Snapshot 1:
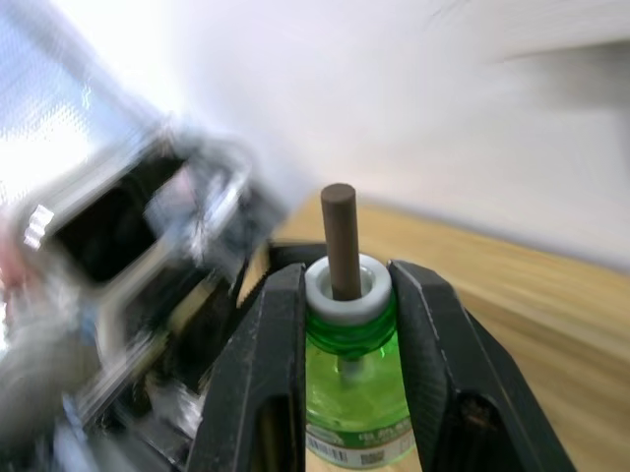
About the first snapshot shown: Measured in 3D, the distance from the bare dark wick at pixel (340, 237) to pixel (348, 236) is 0.002 meters.
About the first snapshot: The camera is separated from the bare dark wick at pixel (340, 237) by 0.080 meters.
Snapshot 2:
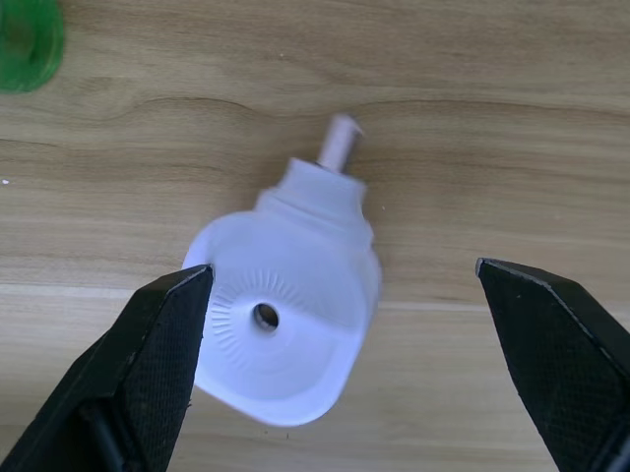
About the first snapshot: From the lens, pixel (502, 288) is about 0.330 meters away.
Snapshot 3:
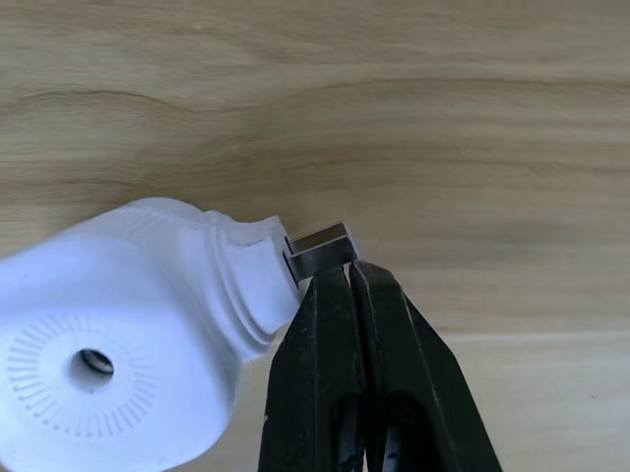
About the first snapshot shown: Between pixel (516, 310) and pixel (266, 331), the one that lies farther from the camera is pixel (516, 310).
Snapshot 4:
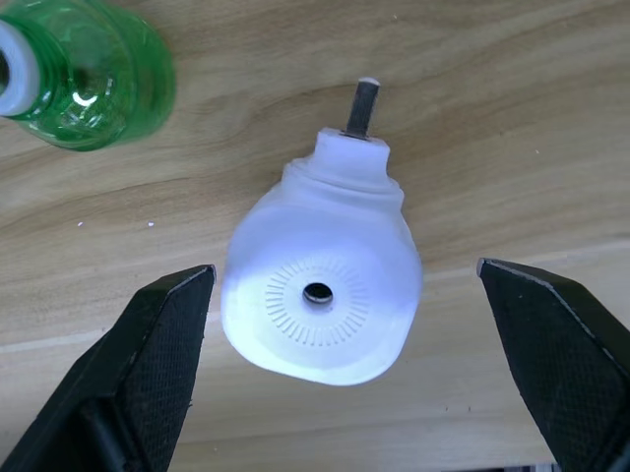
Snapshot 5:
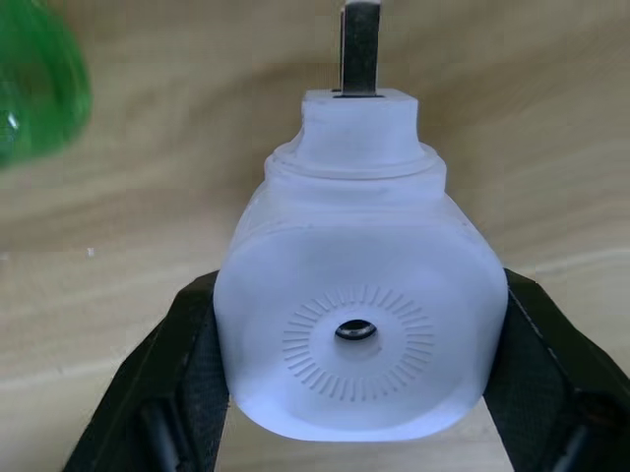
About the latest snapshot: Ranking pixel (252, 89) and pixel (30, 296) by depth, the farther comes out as pixel (30, 296).
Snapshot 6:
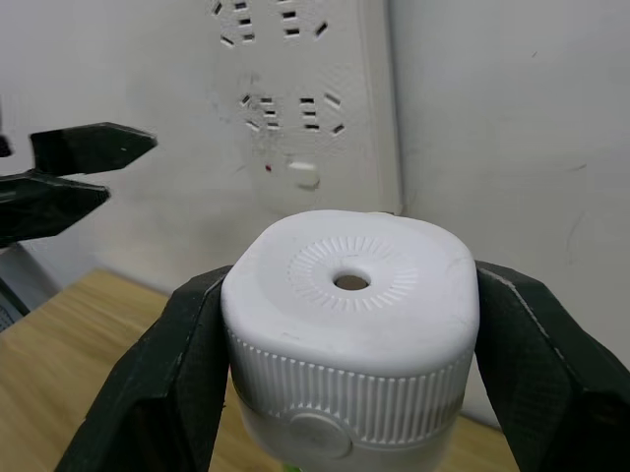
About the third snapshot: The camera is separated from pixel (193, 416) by 0.081 meters.
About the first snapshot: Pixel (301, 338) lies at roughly 0.070 meters from the camera.
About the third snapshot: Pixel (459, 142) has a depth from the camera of 0.110 meters.
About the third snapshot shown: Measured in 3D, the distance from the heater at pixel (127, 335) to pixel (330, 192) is 0.063 meters.
